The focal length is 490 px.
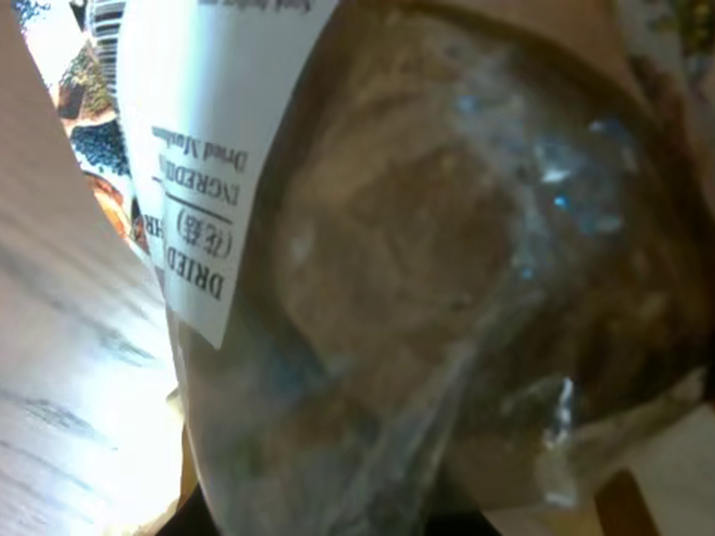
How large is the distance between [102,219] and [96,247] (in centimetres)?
1.2

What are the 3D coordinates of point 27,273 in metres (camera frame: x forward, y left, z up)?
(0.191, 0.136, -0.002)

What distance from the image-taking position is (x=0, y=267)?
0.621ft

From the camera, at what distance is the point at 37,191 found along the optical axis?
19.0 cm

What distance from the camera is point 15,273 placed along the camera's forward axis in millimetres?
190

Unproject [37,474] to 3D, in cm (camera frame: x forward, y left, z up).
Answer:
(20.1, 13.9, -9.0)

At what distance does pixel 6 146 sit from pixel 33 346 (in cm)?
8.2

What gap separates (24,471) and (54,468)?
1.3 cm

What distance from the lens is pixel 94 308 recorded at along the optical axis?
19.7 cm

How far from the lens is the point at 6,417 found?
197 mm

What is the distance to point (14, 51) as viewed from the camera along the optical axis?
182 millimetres

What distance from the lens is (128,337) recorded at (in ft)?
0.660

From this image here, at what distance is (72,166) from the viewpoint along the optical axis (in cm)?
19.2

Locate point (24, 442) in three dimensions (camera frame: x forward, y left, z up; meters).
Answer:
(0.199, 0.143, -0.075)

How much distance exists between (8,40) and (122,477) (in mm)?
187

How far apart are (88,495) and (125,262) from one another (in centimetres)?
10.5

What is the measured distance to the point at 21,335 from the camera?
0.635 ft
